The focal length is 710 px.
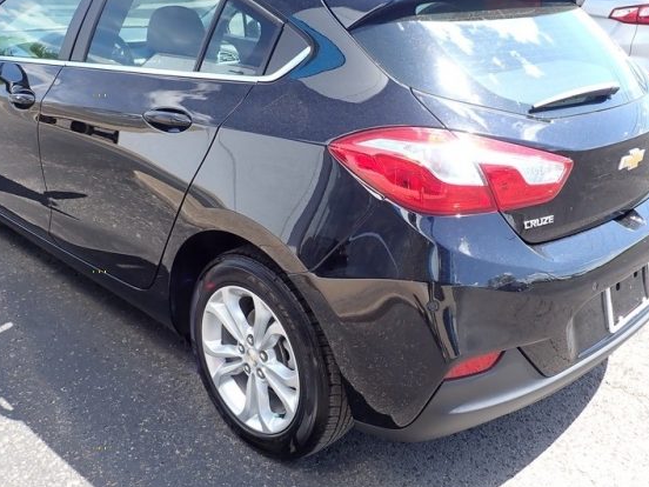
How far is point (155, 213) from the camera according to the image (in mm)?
2612

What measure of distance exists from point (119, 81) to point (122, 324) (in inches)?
45.9

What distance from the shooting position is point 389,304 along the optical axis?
196cm

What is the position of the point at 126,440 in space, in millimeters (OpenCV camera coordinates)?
(-708, 702, 2561)

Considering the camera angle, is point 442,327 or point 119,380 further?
point 119,380

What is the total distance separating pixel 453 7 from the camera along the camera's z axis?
2.29 metres

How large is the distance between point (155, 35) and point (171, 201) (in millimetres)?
727

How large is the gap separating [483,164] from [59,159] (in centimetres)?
196

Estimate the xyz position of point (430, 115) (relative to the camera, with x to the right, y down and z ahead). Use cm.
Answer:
(30, -36, 198)

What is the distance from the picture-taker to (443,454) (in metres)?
2.52

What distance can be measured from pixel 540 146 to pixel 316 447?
1172 millimetres

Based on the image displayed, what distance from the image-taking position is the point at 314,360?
85.6 inches

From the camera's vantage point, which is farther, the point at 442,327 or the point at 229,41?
the point at 229,41

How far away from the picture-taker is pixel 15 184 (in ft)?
11.5

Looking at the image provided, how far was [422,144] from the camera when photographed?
76.2 inches

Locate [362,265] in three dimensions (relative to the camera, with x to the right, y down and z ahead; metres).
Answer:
(0.11, 0.06, 1.97)

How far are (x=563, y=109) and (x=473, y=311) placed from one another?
73cm

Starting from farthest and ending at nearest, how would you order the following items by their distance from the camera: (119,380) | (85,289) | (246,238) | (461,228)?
1. (85,289)
2. (119,380)
3. (246,238)
4. (461,228)

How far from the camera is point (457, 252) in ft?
6.20

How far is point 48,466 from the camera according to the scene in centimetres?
244

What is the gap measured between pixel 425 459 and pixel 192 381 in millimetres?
997

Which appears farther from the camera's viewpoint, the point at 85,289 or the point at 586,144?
the point at 85,289

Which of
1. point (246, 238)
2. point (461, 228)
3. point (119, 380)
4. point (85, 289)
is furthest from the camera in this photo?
point (85, 289)
